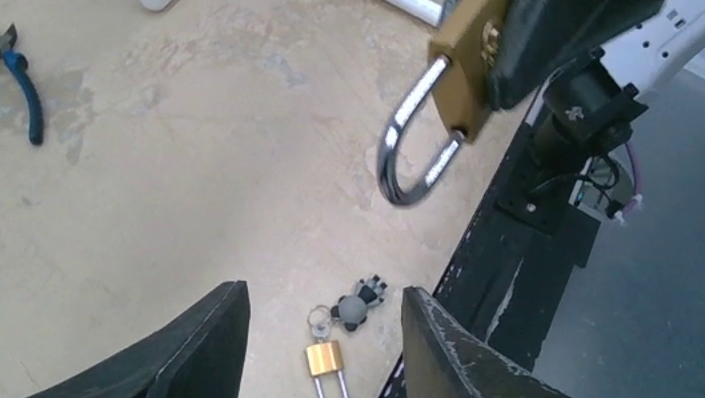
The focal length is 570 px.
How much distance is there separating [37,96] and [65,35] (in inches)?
3.36

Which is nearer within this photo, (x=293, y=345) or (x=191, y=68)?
(x=293, y=345)

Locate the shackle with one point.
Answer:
(407, 151)

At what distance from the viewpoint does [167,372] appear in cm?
8.8

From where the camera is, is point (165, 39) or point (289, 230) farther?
point (165, 39)

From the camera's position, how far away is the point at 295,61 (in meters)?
0.661

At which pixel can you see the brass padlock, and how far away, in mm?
[471, 57], 142 mm

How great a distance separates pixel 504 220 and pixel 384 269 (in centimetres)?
14.4

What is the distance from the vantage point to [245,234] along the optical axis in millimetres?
552

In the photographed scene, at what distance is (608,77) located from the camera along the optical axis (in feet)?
1.700

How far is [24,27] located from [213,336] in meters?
0.642

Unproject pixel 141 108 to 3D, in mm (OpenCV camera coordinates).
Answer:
(-219, -94, 596)

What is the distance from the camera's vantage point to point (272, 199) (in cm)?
57.5

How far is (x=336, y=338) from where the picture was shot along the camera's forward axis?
1.706 feet

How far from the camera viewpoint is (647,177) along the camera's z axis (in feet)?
2.183

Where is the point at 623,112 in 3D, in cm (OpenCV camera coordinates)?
(24.4, -7.8, 51.4)

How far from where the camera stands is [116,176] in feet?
1.822

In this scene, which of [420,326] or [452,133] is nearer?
[420,326]

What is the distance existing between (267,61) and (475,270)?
327mm
